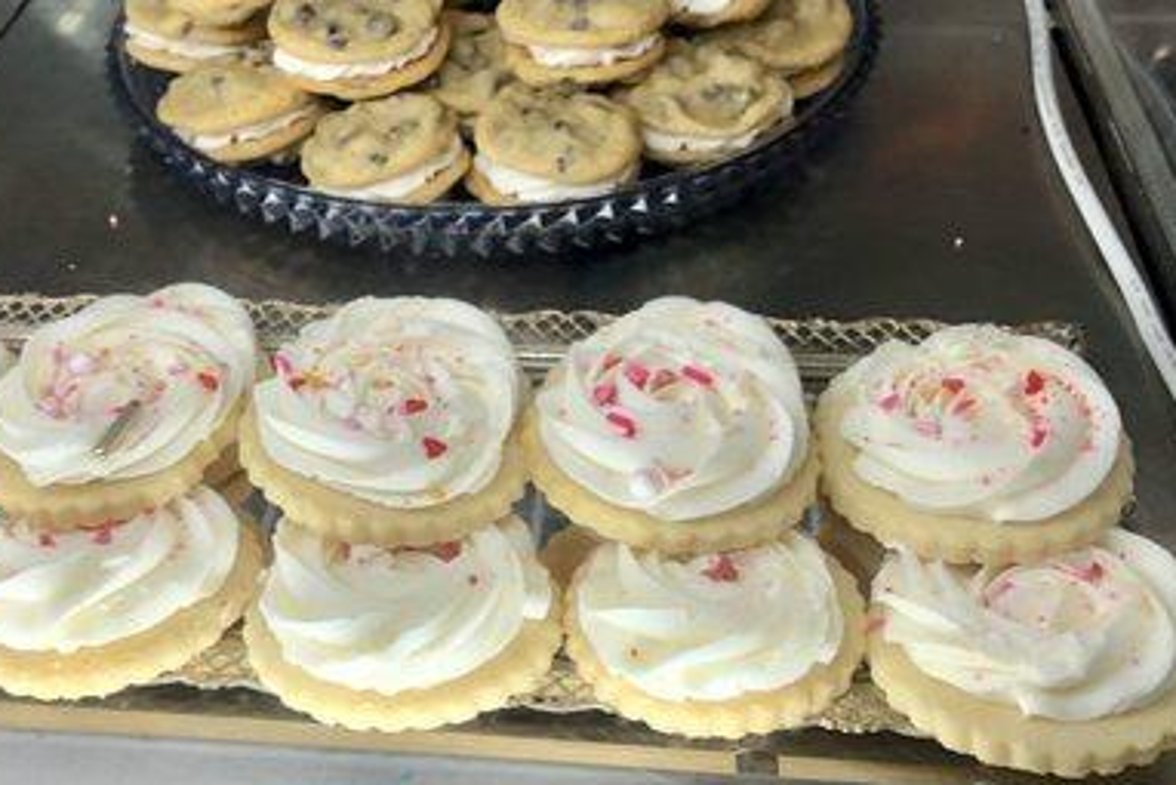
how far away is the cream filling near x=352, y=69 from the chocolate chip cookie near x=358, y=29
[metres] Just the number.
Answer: 0.013
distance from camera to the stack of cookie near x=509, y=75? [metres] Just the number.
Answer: 0.801
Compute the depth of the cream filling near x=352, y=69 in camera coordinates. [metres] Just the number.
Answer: 0.786
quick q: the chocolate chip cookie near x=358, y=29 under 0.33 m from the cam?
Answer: No.
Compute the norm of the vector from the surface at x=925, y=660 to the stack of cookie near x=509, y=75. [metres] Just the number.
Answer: 0.260
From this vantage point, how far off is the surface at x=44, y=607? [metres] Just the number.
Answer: 0.647
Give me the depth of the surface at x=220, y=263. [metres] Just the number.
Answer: 0.778
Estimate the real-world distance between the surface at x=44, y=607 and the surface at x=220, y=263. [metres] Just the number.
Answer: 0.163
